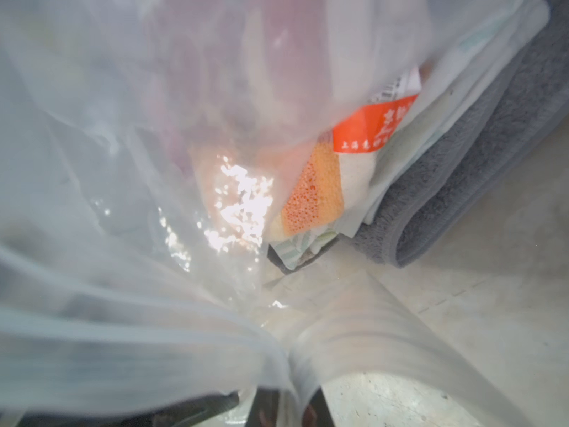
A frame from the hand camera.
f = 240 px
- distant one of the point at (436, 265), the point at (541, 20): the point at (436, 265)
- distant one of the folded grey towel at (489, 166), the point at (388, 112): the folded grey towel at (489, 166)
- measured depth of the point at (467, 108): 10.3 centimeters
